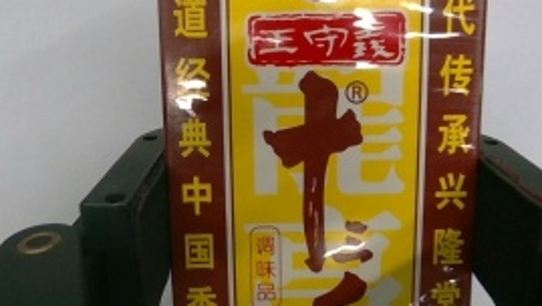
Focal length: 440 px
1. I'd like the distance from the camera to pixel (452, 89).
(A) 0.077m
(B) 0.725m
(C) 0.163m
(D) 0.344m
A
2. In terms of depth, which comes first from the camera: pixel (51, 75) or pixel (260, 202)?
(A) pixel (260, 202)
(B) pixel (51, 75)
A
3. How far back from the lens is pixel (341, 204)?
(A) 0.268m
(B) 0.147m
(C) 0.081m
C
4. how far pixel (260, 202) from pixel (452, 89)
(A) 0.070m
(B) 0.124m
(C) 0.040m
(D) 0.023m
C
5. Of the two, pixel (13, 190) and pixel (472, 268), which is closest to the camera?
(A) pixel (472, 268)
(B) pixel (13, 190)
A
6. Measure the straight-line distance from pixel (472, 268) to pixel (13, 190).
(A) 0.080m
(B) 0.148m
B
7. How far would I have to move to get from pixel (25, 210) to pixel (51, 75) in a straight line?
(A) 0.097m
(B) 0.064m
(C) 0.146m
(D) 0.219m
B
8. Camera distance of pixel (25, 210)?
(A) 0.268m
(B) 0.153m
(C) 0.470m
B
